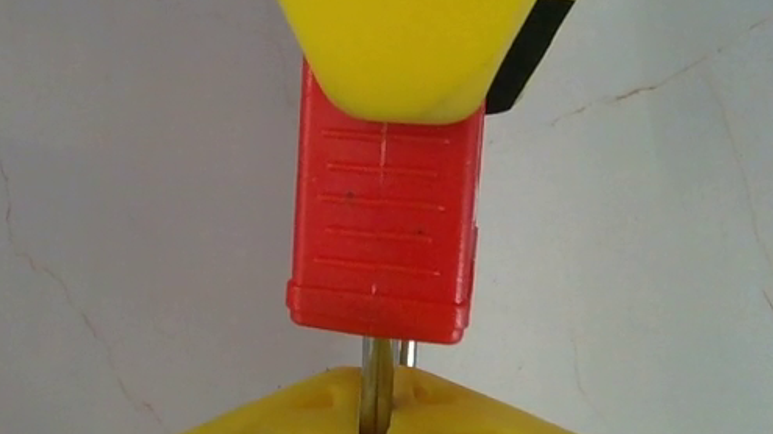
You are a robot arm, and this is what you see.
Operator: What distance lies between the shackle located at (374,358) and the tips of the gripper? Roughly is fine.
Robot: 0.02 metres.
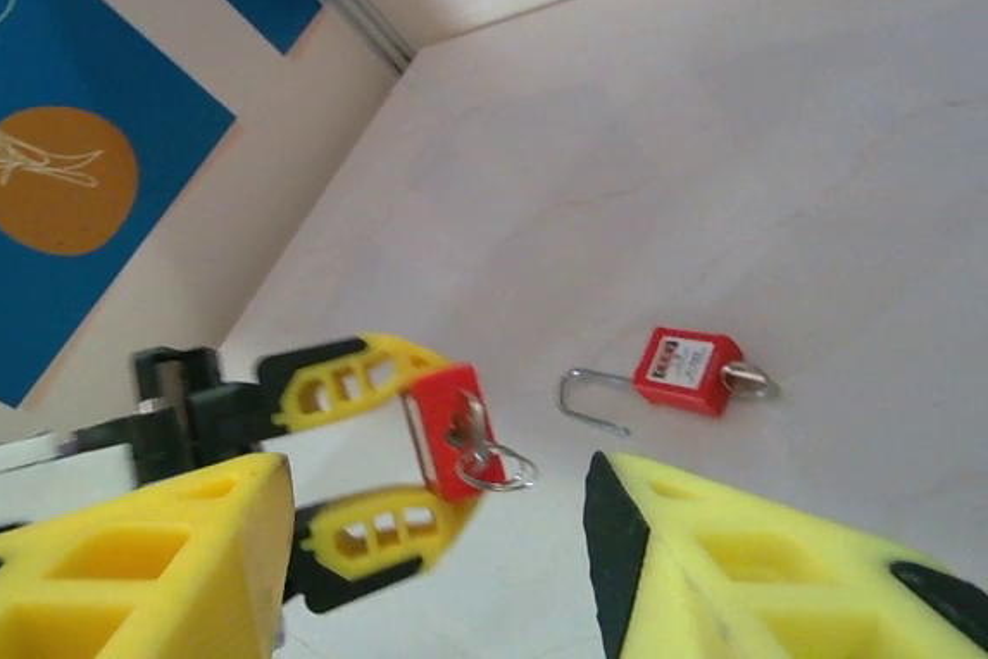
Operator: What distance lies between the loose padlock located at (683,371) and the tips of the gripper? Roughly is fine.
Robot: 0.29 metres.
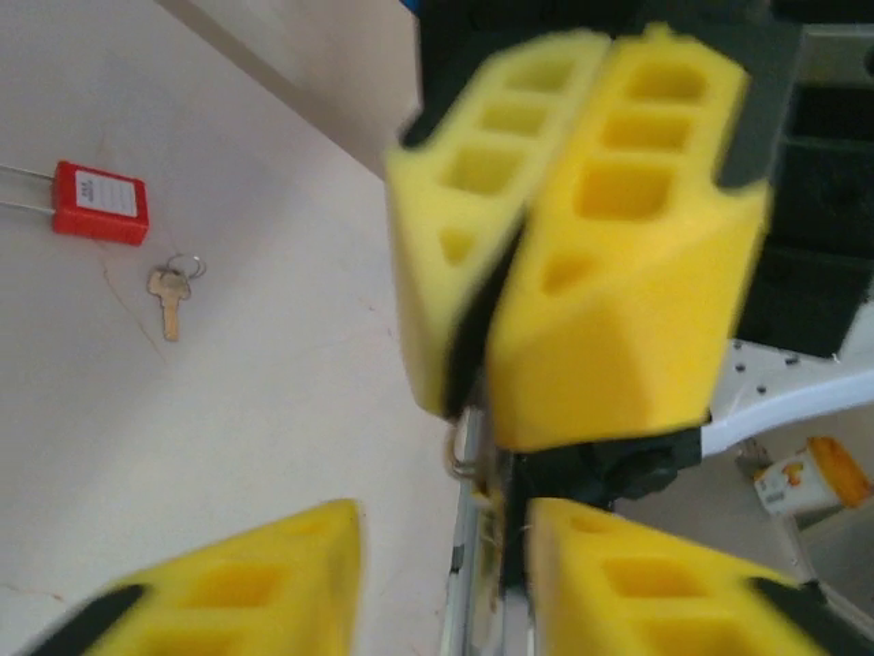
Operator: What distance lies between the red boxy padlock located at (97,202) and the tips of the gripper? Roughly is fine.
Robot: 0.30 metres.
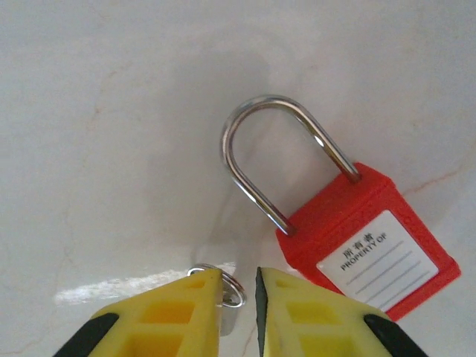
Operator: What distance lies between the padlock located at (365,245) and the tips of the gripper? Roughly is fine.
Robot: 0.04 metres.
